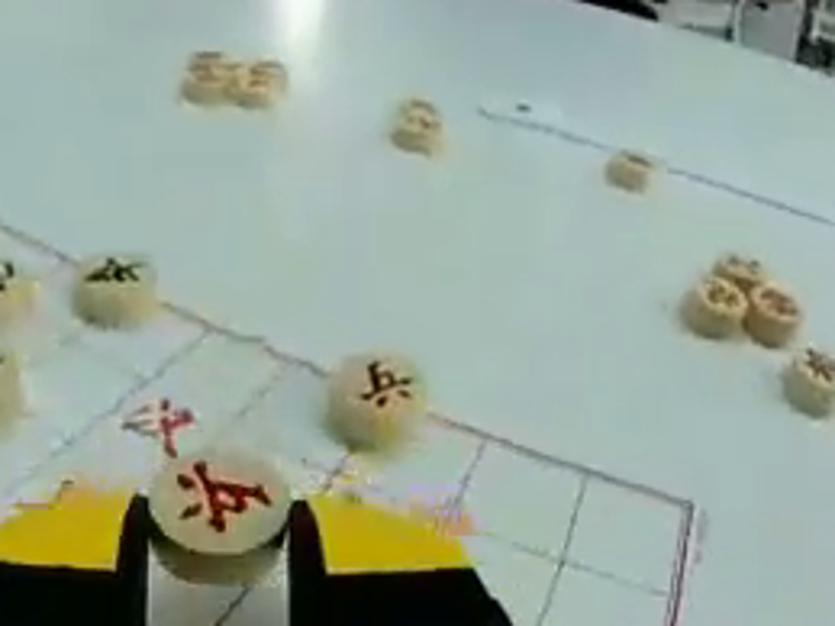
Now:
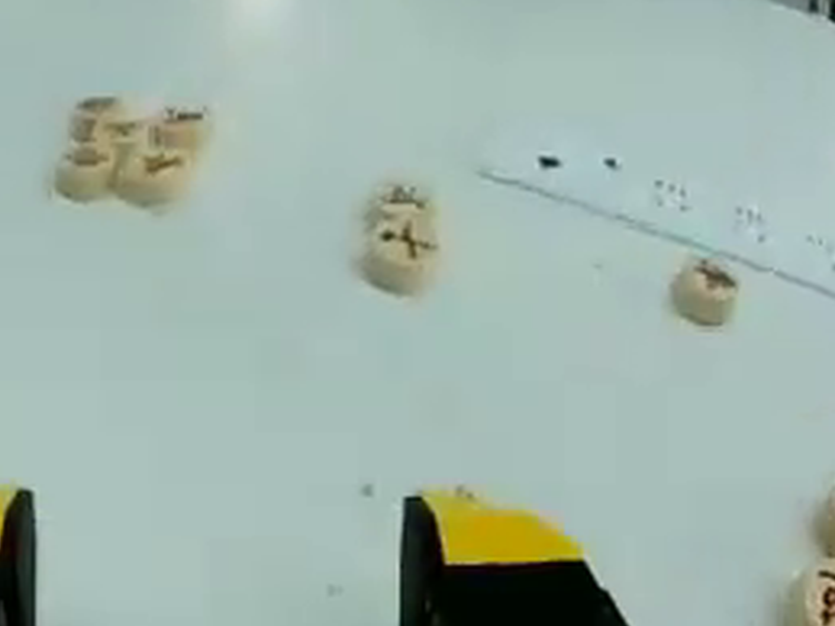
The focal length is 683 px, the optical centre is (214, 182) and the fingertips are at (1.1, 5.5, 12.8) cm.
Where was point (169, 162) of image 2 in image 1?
[264, 84]
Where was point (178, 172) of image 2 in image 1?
[269, 98]
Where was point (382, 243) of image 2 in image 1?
[405, 127]
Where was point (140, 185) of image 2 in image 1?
[247, 95]
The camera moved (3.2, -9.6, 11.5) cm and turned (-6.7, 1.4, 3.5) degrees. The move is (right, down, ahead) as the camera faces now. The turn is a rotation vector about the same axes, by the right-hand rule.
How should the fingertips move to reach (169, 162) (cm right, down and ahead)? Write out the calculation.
Same point in image 1: (264, 84)
Lens distortion: small
Corrected for the turn = (264, 84) rotated by (6.7, -1.4, -3.5) degrees = (240, -2)
Parallax in y = -2 - 162 = -164 px
Pixels from centre = -2 - 182 = -184 px
Depth = (focal length * move down - pixels from centre * move ahead) / parallax = (683 * (-9.6) - (-184) * 11.5) / (-164) = (-6556.8 - (-2116)) / (-164) = -4440.8 / (-164) = 27.1 cm
Right of the camera = (x - centre x) * depth / focal length = (169 - 214) * 27.1 / 683 = -1.8 cm
Down from the camera = (y - centre y) * depth / focal length = (162 - 182) * 27.1 / 683 = -0.8 cm
From the fingertips = (right, down, depth) - fingertips = (-1.8, -0.8, 27.1) - (1.1, 5.5, 12.8) = (-2.9, -6.3, 14.3) cm
Is that point where the fingertips would close? no
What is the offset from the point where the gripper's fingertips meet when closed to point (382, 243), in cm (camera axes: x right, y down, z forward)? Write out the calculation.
Same point in image 1: (405, 127)
Lens distortion: small
Corrected for the turn = (405, 127) rotated by (6.7, -1.4, -3.5) degrees = (384, 35)
Parallax in y = 35 - 243 = -208 px
Pixels from centre = 35 - 182 = -147 px
Depth = (focal length * move down - pixels from centre * move ahead) / parallax = (683 * (-9.6) - (-147) * 11.5) / (-208) = (-6556.8 - (-1690.5)) / (-208) = -4866.3 / (-208) = 23.4 cm
Right of the camera: about 5.9 cm
Down from the camera: about 2.2 cm
From the fingertips = (right, down, depth) - fingertips = (5.9, 2.2, 23.4) - (1.1, 5.5, 12.8) = (4.8, -3.3, 10.6) cm
Is that point where the fingertips would close? no
